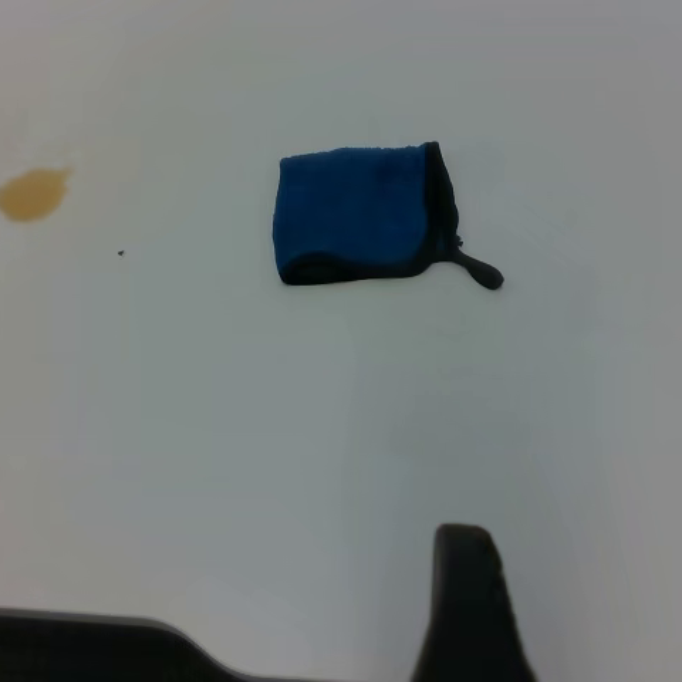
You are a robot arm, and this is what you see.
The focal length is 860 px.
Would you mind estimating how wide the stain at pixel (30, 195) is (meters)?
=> The stain at pixel (30, 195): about 0.050 meters.
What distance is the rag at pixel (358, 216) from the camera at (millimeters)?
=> It's 591 millimeters away.
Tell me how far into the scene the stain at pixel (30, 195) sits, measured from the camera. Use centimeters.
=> Depth: 63.4 centimeters.
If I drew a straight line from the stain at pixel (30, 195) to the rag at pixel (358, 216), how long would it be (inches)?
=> Best guess: 9.5 inches.
